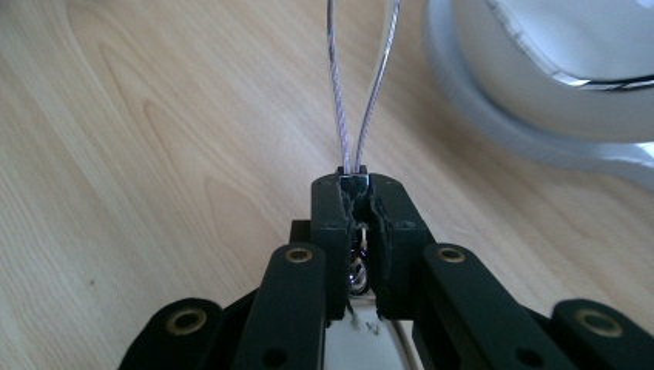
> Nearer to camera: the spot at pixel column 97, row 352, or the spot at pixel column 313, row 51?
The spot at pixel column 97, row 352.
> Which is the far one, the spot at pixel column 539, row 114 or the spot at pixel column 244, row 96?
The spot at pixel column 244, row 96.
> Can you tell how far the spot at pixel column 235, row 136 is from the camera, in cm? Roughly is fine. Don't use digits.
Eighteen centimetres.
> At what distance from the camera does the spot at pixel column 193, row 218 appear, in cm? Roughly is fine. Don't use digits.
Sixteen centimetres.
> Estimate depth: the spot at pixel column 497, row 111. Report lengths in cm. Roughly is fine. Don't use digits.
Seventeen centimetres.
